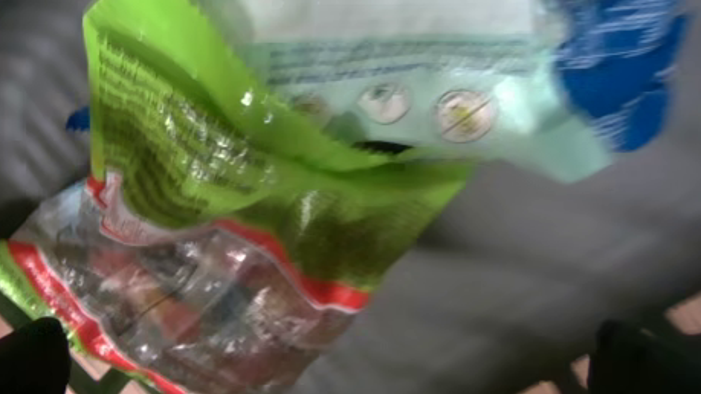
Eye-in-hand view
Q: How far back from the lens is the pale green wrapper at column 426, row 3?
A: 10.4 cm
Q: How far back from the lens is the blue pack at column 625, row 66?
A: 14.7 cm
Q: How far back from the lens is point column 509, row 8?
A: 10.1 cm
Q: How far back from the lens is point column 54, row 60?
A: 18.5 cm
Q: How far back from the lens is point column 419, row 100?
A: 10.9 cm
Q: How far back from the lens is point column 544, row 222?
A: 18.9 cm
